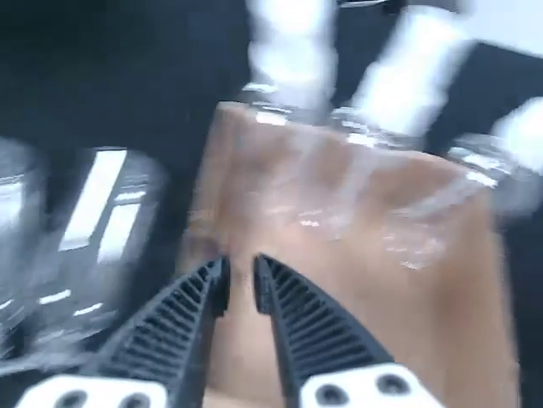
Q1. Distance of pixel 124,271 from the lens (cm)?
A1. Estimated at 20.7 cm.

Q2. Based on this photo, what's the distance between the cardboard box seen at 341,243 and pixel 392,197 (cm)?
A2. Roughly 4.3 cm in a straight line.

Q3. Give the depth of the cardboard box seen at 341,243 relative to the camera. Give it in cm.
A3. The cardboard box seen at 341,243 sits about 23.4 cm away.

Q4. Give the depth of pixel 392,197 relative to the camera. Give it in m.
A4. Maybe 0.242 m.

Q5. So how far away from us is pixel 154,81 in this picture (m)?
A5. Maybe 0.246 m.

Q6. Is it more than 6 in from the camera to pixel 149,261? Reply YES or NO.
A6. YES

